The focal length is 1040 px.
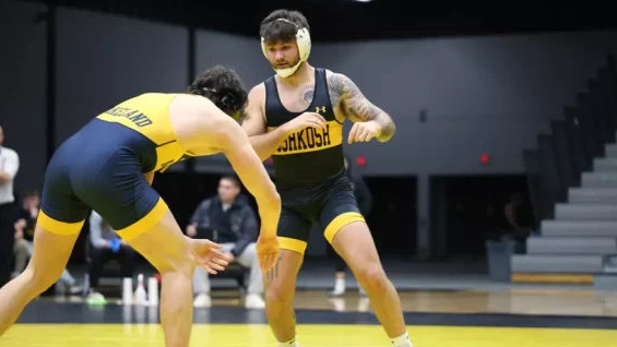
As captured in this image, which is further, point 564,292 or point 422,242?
point 422,242

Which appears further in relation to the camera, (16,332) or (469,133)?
(469,133)

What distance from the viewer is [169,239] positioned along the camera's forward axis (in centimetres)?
400

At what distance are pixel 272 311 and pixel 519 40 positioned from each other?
15921 millimetres

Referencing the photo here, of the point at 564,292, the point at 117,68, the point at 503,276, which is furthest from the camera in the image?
the point at 117,68

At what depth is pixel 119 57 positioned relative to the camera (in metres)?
18.1

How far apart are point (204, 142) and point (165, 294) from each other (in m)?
0.60

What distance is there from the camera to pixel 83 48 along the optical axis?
57.5 feet

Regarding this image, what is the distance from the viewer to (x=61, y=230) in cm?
424

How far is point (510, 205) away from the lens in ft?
59.3

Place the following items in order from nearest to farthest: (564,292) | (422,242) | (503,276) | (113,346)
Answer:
(113,346) < (564,292) < (503,276) < (422,242)

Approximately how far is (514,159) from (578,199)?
4357 millimetres

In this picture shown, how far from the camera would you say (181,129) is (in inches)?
159

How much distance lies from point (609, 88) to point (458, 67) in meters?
4.26

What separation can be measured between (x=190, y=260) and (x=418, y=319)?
432cm

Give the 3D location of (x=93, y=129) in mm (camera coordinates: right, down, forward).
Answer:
(-845, -174, 4098)

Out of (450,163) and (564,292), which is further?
(450,163)

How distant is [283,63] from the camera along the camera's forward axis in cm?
508

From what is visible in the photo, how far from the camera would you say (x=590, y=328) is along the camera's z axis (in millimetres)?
7186

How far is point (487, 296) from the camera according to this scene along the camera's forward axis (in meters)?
11.2

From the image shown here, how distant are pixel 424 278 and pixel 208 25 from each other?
7391 mm

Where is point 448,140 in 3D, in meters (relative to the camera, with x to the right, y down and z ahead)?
(2.78, -0.66, 20.78)

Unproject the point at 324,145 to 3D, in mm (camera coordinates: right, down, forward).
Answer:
(80, -137, 5121)
